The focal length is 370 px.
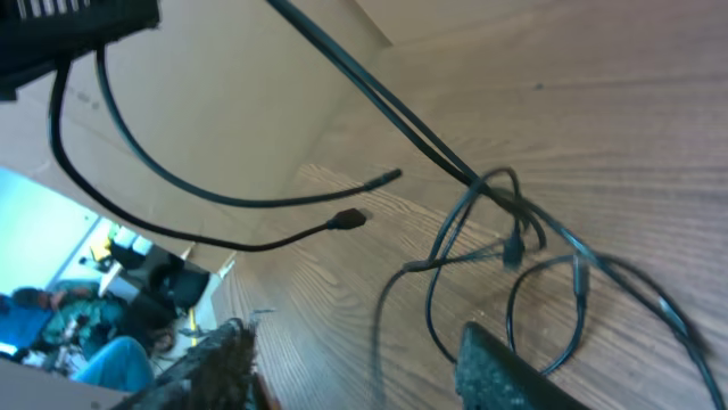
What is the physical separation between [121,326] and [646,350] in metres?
3.990

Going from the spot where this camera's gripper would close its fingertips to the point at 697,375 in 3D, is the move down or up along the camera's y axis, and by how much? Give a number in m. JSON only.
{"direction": "down", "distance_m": 0.076}

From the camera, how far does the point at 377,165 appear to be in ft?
2.246

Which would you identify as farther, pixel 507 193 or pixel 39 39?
pixel 507 193

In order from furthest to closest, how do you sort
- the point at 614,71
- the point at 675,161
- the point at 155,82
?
the point at 155,82 → the point at 614,71 → the point at 675,161

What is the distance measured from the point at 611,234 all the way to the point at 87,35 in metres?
0.388

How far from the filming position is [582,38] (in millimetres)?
476

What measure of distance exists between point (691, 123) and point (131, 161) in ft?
3.074

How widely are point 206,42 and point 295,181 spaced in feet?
1.235

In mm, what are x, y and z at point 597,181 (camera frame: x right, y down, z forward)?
(230, -21, 357)

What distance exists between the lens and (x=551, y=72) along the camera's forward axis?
48.6 centimetres

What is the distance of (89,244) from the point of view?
3359 mm

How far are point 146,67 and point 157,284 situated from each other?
3179 millimetres

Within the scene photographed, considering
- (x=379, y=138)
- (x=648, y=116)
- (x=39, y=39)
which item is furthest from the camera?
(x=379, y=138)

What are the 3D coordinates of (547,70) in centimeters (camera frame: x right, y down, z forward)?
(25.0, -17.9, 49.2)

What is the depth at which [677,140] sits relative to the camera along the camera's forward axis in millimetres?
324

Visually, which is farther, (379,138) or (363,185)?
(379,138)

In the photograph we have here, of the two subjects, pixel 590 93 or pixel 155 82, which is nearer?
pixel 590 93

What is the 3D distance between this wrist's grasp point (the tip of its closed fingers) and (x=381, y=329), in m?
0.383

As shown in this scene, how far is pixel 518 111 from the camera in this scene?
490 millimetres

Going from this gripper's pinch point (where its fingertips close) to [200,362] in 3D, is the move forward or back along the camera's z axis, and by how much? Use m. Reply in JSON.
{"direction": "back", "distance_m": 0.026}

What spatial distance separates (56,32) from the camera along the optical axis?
0.148 metres

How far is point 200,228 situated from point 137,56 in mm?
404

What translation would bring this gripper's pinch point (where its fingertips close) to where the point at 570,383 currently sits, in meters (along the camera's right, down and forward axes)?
(0.163, 0.105, 0.189)

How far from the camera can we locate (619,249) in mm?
310

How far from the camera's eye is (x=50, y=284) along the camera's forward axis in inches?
130.13

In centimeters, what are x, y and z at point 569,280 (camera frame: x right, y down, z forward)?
(18.5, 6.9, 32.6)
